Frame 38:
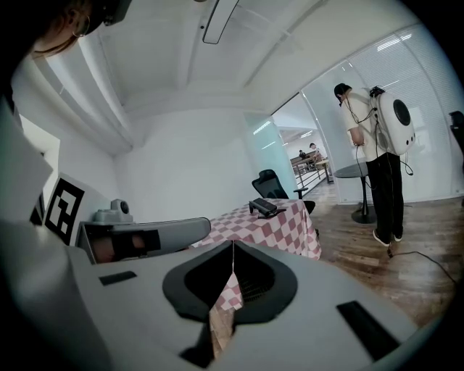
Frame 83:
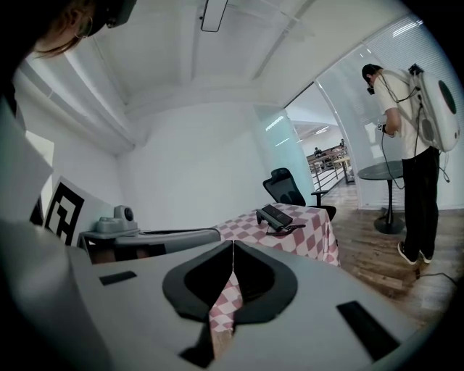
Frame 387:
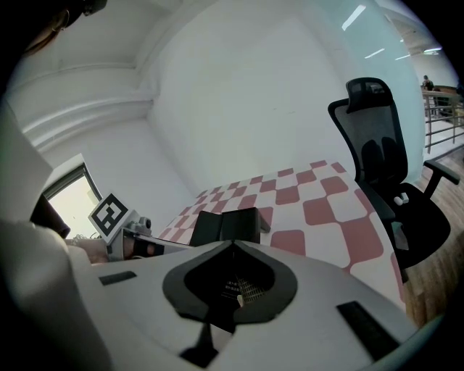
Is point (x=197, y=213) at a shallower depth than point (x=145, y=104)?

Yes.

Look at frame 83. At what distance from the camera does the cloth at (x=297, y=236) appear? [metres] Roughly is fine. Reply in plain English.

Depth: 0.5 m.

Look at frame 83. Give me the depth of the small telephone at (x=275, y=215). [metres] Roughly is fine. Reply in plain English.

Close to 0.6 m.

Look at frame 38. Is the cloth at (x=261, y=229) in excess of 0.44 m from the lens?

Yes.

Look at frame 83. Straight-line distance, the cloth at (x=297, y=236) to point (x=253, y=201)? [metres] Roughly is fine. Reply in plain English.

My estimate is 1.2 m.

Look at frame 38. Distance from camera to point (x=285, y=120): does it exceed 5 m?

No.

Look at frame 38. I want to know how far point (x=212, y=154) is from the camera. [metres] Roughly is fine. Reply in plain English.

Estimated at 1.7 m.

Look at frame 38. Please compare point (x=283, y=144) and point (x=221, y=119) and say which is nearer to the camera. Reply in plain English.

The closer one is point (x=221, y=119).

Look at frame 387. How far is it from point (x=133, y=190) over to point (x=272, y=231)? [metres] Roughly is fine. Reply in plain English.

Roughly 1.5 m.

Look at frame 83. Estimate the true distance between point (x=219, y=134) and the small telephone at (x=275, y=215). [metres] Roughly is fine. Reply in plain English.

I get 1.5 m.

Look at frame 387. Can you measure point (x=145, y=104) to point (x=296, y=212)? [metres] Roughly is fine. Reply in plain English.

roughly 1.9 m

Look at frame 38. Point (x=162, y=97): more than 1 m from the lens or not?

Yes.

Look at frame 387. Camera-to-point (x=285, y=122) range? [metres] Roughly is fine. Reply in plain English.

I'd estimate 0.8 m.

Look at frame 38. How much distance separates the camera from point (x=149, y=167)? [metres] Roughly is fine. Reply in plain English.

Depth: 1.3 m.

